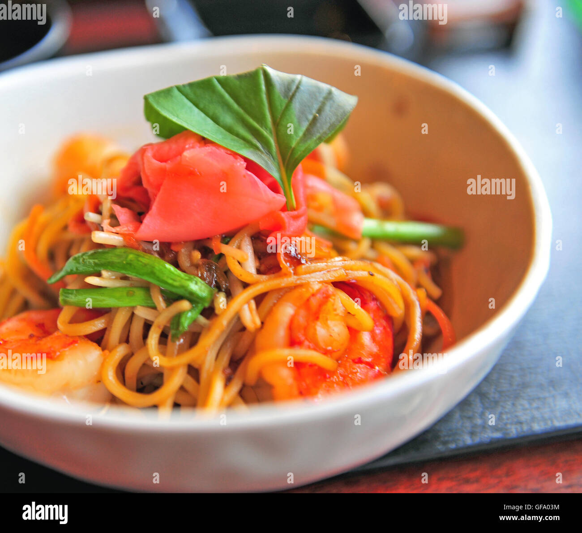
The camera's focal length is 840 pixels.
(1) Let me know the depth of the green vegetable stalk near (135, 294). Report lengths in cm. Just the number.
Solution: 24.1
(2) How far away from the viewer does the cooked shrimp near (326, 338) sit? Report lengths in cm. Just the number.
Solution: 23.3
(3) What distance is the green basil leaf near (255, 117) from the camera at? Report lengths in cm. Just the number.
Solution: 24.3
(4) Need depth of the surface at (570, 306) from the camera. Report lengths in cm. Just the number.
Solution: 29.2
